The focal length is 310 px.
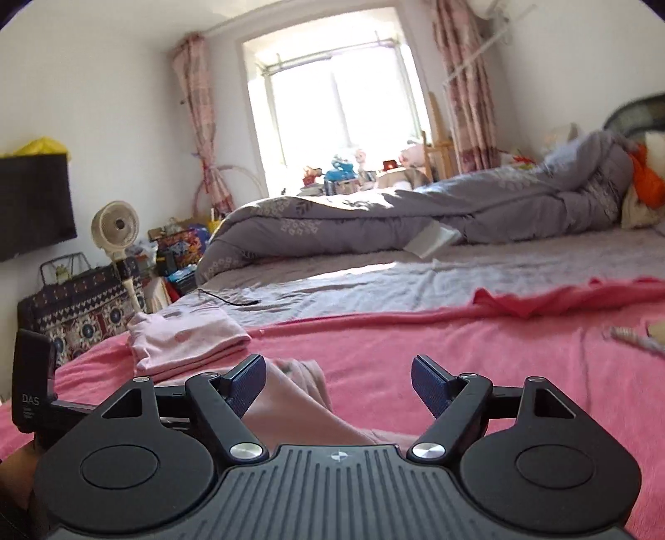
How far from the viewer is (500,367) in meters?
0.285

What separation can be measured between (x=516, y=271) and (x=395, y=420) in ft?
1.632

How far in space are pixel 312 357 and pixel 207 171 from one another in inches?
97.65

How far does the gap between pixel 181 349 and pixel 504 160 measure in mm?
2305

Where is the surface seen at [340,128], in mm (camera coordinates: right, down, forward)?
(15, -1615, 2896)

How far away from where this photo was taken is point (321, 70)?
105.40 inches

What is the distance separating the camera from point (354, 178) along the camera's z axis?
2.939m

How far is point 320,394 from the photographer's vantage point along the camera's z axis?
259 mm

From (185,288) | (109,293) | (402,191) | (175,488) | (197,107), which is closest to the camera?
(175,488)

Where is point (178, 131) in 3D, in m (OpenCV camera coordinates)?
(-1.445, -1.395, 2.294)

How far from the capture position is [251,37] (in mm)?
2049

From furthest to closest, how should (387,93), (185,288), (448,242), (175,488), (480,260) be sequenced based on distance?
1. (387,93)
2. (185,288)
3. (448,242)
4. (480,260)
5. (175,488)

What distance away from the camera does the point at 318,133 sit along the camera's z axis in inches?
115.97

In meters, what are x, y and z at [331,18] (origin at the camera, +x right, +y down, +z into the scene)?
(-0.064, -2.359, 1.980)

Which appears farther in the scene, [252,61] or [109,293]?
[252,61]

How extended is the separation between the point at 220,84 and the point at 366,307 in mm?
2694

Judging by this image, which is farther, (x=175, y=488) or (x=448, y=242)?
(x=448, y=242)

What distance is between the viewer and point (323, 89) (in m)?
2.765

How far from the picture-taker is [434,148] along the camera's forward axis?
214.6 centimetres

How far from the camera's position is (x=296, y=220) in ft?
3.432

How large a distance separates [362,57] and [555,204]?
279.2cm

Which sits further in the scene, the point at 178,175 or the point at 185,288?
the point at 178,175

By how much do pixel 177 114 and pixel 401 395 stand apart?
3.039 metres
